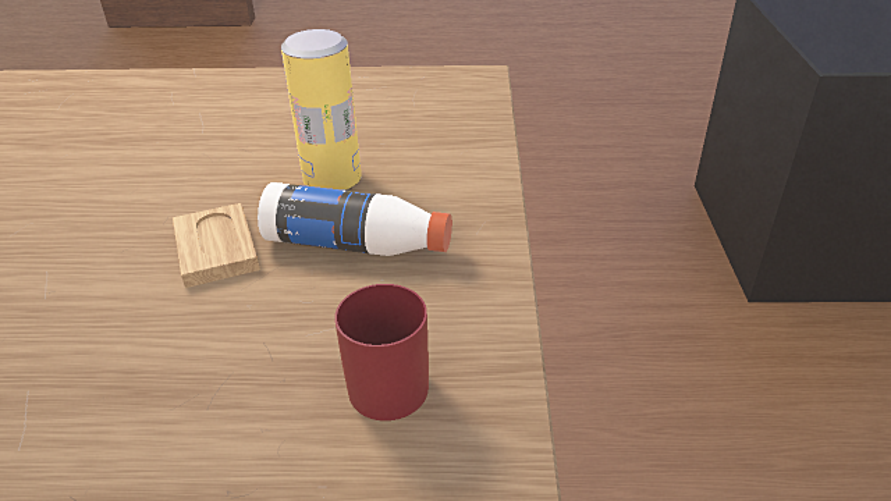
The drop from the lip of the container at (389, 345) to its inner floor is 5.9 centimetres.
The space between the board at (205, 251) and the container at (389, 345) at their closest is 13.7 centimetres.
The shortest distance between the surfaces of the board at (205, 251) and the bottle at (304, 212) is 0.8 centimetres.
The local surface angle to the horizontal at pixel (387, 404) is 88 degrees.
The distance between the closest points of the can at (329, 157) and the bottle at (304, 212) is 3.8 centimetres.
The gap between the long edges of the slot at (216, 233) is 2.8 centimetres.
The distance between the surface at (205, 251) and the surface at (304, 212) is 8.7 centimetres.
